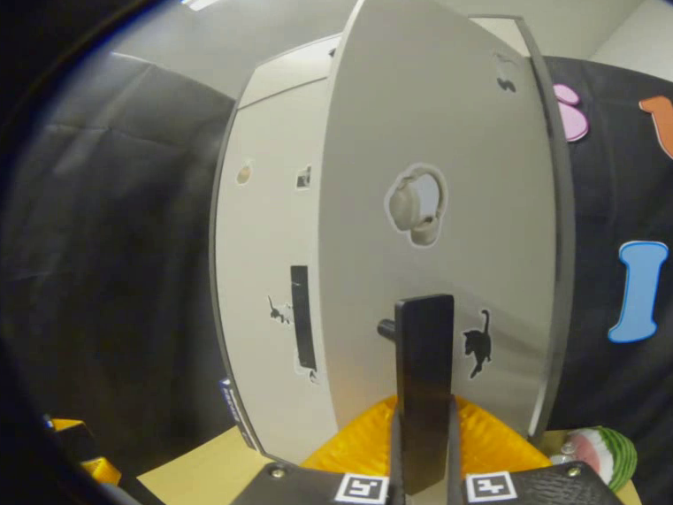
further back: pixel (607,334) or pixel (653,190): pixel (607,334)
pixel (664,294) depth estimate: 316 mm
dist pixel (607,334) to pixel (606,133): 568 mm
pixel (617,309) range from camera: 396 mm
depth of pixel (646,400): 321 mm
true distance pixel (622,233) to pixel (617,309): 214 mm
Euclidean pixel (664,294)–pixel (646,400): 407 mm
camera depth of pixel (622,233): 383 mm
